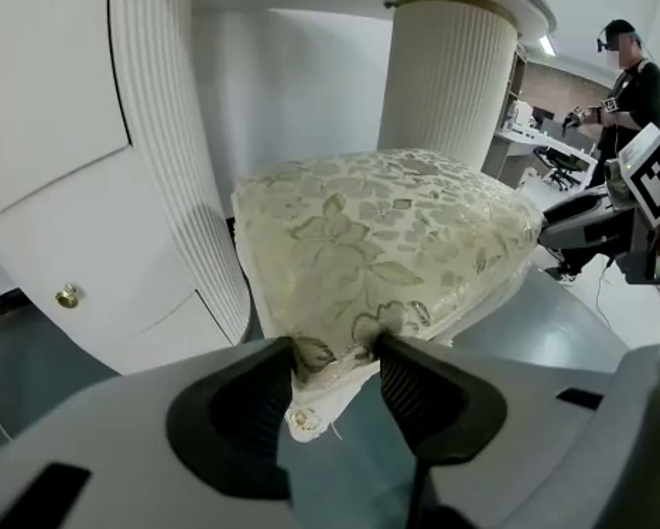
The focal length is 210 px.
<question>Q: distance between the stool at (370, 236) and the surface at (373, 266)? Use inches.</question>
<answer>0.7</answer>
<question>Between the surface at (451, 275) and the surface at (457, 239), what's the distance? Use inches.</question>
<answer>0.9</answer>
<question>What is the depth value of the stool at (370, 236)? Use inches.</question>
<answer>4.5</answer>
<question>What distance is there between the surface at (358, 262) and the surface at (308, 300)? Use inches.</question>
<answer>1.2</answer>
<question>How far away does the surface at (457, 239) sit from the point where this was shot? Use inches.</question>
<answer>4.5</answer>
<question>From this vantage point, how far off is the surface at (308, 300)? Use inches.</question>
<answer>4.0</answer>
